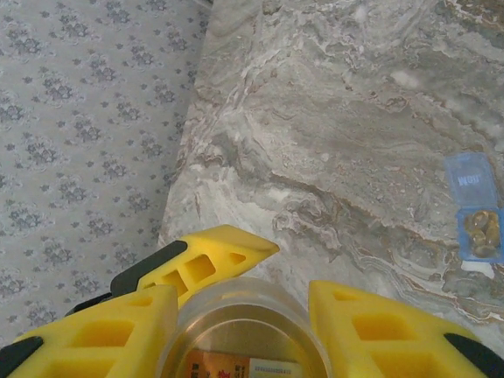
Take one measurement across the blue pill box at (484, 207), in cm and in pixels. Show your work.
True span ~ 8.4 cm
Endpoints: (475, 153), (493, 261)
Span in pixels = sqrt((493 - 475)**2 + (261 - 153)**2) = 109 px
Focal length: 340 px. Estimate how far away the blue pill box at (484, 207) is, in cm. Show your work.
Distance from the camera = focal length * true span / span in pixels = 340 * 8.4 / 109 = 26.2 cm
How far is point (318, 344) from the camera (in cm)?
7.7
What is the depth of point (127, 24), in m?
0.658
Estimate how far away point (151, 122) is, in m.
0.706
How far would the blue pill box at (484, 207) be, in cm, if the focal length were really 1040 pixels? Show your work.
Distance from the camera = focal length * true span / span in pixels = 1040 * 8.4 / 109 = 80.1 cm
